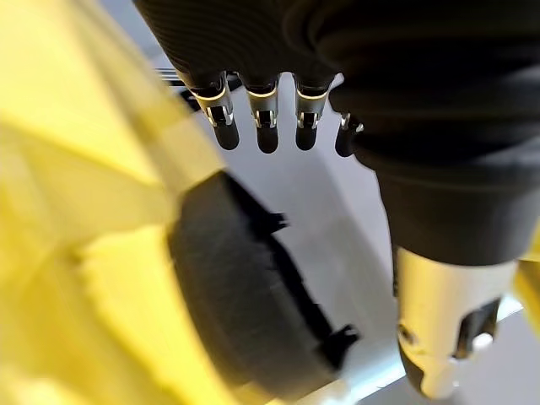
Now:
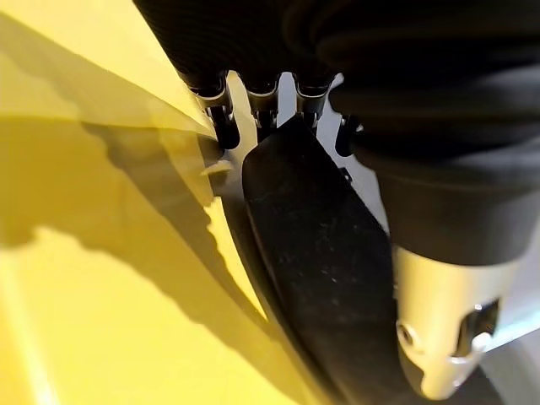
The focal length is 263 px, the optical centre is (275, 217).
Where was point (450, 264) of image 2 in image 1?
on the gripper
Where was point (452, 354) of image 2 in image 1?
on the gripper
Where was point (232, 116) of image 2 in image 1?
on the gripper
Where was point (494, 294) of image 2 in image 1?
on the gripper
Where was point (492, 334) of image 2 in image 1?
on the gripper
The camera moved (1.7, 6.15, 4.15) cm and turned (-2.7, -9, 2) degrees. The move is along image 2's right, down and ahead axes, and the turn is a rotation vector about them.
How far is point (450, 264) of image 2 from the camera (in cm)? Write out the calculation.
Same point in image 1: it moves with the camera, so can't triangulate
Depth ≈ 6.5 cm
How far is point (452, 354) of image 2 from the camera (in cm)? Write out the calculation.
Same point in image 1: it moves with the camera, so can't triangulate
Depth ≈ 7.6 cm
